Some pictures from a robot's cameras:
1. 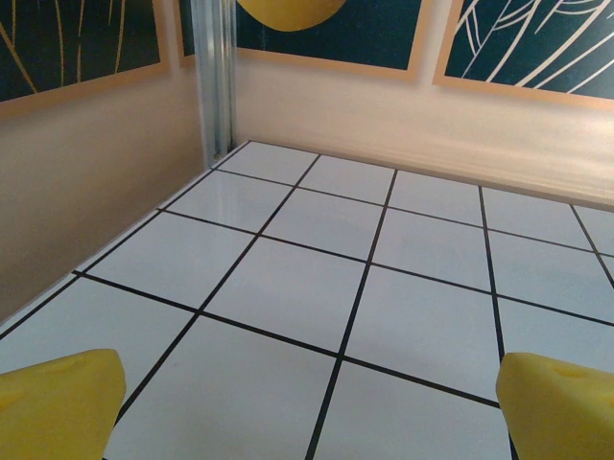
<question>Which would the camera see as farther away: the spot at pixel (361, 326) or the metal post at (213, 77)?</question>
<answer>the metal post at (213, 77)</answer>
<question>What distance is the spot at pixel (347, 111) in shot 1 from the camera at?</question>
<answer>about 47.1 cm</answer>
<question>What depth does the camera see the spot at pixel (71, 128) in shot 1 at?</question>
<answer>about 31.3 cm</answer>
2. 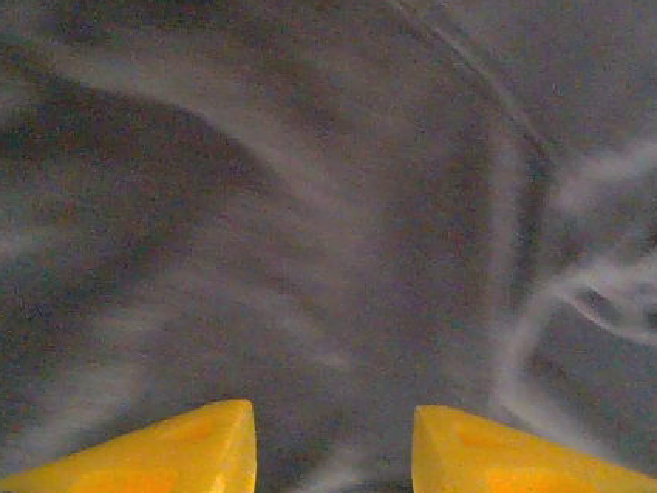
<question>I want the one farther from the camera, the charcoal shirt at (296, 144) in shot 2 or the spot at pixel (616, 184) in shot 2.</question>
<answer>the spot at pixel (616, 184) in shot 2</answer>
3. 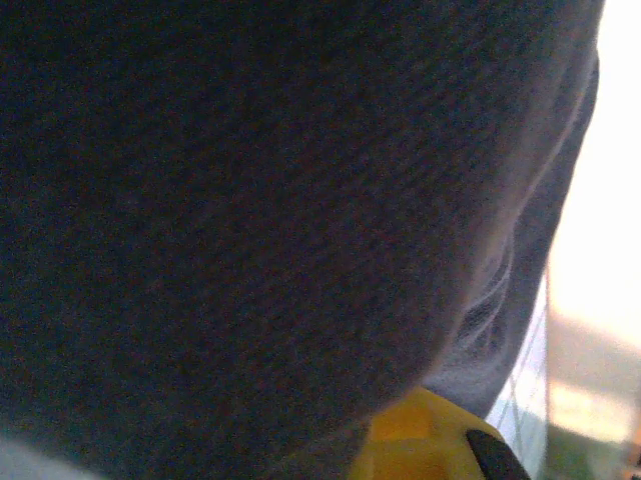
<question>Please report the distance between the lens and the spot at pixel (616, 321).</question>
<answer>about 38.3 cm</answer>
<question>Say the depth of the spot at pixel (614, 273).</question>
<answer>about 34.4 cm</answer>
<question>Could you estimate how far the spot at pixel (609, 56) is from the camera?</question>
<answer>about 23.2 cm</answer>
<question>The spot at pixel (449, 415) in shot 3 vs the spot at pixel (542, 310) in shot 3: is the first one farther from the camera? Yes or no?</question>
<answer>no</answer>
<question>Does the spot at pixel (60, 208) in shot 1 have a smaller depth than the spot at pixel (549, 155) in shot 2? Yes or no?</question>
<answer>no</answer>
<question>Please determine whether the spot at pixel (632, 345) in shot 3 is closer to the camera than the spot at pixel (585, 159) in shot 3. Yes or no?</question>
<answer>no</answer>
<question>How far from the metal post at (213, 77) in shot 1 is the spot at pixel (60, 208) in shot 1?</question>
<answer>about 25.4 cm</answer>
